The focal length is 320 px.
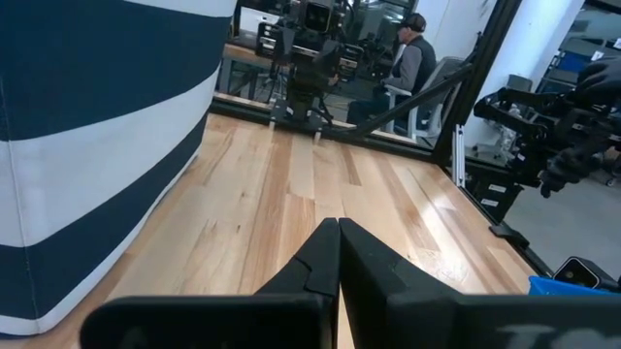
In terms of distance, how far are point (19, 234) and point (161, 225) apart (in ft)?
0.594

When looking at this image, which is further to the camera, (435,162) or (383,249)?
(435,162)

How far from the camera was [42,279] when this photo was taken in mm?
192

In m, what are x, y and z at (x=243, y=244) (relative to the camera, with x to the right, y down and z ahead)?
(-0.078, 0.075, 0.353)

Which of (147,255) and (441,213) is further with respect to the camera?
(441,213)

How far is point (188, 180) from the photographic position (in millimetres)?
442

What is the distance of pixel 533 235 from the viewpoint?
2.740m

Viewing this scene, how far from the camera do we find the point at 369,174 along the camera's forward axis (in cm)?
63.2

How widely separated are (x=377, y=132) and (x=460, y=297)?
0.828 meters

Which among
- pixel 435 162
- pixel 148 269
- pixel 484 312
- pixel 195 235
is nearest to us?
pixel 484 312

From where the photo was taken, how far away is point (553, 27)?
4347mm

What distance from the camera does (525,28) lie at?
4.409 m

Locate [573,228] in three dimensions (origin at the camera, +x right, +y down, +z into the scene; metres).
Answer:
(2.564, 0.497, 3.050)

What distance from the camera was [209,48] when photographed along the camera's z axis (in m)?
0.348

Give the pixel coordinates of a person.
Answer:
[417,58]

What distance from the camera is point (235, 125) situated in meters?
0.687

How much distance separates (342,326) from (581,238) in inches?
142.07

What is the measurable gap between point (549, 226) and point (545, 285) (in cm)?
335.0
